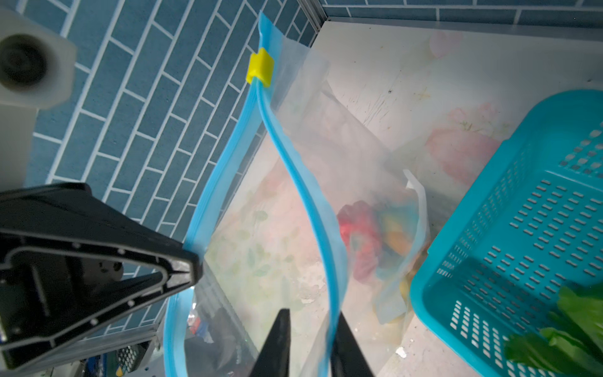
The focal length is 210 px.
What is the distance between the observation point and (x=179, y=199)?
56.1 centimetres

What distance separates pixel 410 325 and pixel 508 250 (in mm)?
167

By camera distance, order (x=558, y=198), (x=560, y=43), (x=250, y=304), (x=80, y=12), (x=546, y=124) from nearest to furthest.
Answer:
(x=546, y=124), (x=558, y=198), (x=560, y=43), (x=80, y=12), (x=250, y=304)

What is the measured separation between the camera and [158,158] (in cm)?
48.4

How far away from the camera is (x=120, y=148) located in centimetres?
42.8

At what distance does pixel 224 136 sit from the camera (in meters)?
0.568

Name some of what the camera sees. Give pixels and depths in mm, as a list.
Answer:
- teal perforated plastic basket (538,228): 272 mm

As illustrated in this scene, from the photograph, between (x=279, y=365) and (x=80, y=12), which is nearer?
(x=279, y=365)

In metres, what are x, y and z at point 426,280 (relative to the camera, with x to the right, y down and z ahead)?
(0.134, 0.087, 0.238)

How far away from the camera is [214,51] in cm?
46.7

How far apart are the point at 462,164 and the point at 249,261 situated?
1.570ft

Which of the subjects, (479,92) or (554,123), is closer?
(554,123)

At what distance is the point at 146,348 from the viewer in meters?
0.692

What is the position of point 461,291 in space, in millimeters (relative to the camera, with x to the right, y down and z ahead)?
(218, 124, 299)

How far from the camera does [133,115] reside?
1.377ft

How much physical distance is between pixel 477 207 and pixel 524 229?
11.9cm

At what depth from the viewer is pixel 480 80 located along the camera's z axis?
34.2 centimetres

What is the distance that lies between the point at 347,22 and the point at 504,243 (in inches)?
21.63
